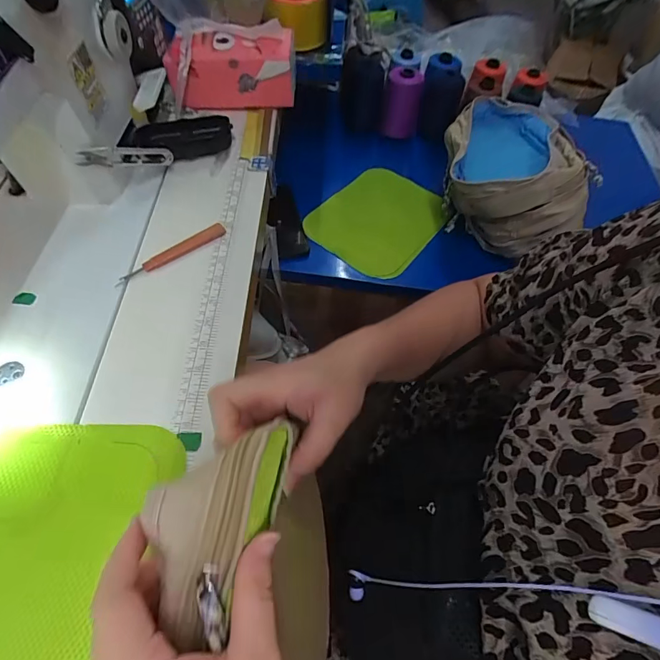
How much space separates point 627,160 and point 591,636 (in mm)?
1202

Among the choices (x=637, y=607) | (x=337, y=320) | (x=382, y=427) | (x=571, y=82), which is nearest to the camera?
(x=637, y=607)

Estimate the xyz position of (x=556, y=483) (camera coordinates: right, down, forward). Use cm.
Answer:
(13.7, 9.3, 25.1)

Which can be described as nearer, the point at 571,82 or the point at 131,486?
the point at 131,486

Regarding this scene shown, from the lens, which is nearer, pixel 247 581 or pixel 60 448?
pixel 247 581

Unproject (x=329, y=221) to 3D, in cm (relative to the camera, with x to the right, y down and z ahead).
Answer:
(-0.1, -18.2, 69.5)

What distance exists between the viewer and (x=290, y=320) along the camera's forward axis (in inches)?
28.31

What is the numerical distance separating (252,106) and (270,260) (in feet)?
0.696

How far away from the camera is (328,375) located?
0.274m

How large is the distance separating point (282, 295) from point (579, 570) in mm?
530

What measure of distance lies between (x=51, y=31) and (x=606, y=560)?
54.4cm

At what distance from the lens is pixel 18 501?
306 mm

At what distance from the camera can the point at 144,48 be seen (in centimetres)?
48.6

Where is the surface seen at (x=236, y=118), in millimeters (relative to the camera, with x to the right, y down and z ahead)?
(-134, -303, 594)

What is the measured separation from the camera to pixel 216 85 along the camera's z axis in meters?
0.544

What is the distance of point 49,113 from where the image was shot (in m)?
0.368

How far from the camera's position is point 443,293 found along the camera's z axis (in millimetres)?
418

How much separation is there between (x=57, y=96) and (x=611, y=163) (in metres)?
1.194

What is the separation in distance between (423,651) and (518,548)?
10.3 cm

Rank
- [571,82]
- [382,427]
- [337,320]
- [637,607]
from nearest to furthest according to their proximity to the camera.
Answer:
[637,607], [382,427], [337,320], [571,82]

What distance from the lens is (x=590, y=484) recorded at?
0.237 meters

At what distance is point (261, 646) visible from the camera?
0.177m

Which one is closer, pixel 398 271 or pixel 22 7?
pixel 22 7
